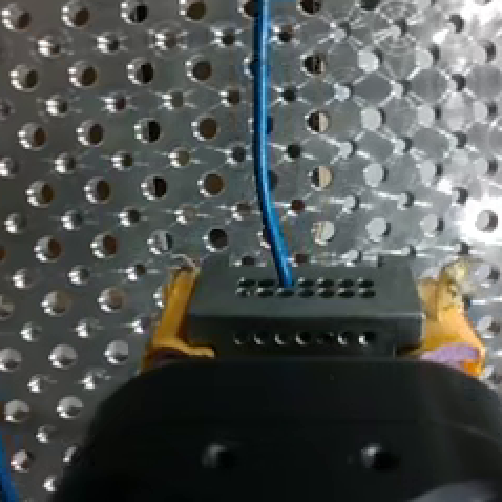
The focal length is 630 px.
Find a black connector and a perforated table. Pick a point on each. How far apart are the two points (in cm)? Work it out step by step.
Black connector: at (280, 326), depth ≈ 11.0 cm
Perforated table: at (17, 156), depth ≈ 22.2 cm
Gap across the image ≈ 10.7 cm
Depth gap = 22.2 - 11.0 = 11.2 cm
Distance = √(gap across the image² + depth gap²) = √(10.7² + 11.2²) = 15.5 cm
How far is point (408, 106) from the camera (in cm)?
22.6
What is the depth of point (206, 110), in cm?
22.3
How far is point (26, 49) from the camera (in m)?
0.22
